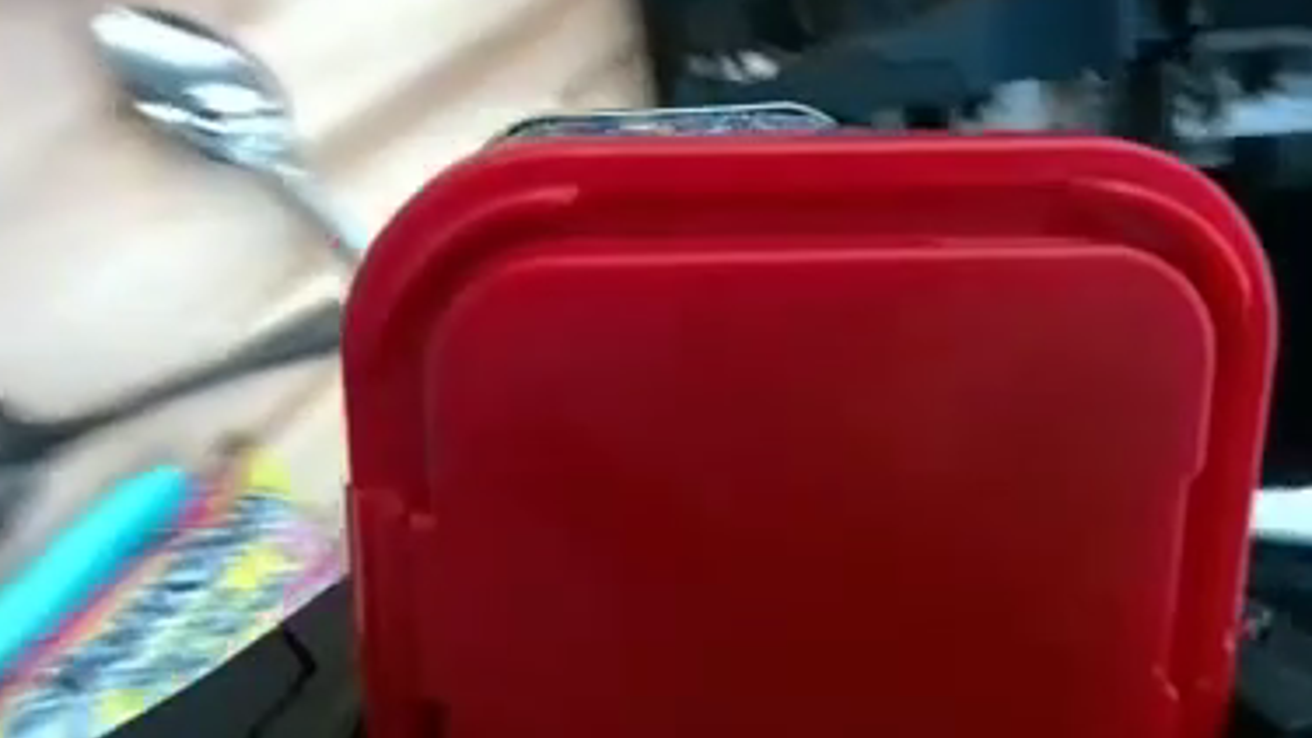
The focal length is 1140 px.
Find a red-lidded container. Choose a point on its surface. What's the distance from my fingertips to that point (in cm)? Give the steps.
Where the fingertips would meet: at (733, 527), depth ≈ 11.0 cm
Red-lidded container: at (809, 393), depth ≈ 6.2 cm
Forward = object depth - fingertip depth = 6.2 - 11.0 = -4.8 cm
Right of the fingertips ≈ 0.0 cm
Down from the fingertips ≈ -1.6 cm
Distance = √(forward² + right² + down²) = √((-4.8)² + 0.0² + (-1.6)²) = 5.1 cm
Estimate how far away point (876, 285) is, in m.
0.061
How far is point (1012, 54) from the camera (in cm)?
18.1
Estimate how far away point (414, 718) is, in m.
0.067
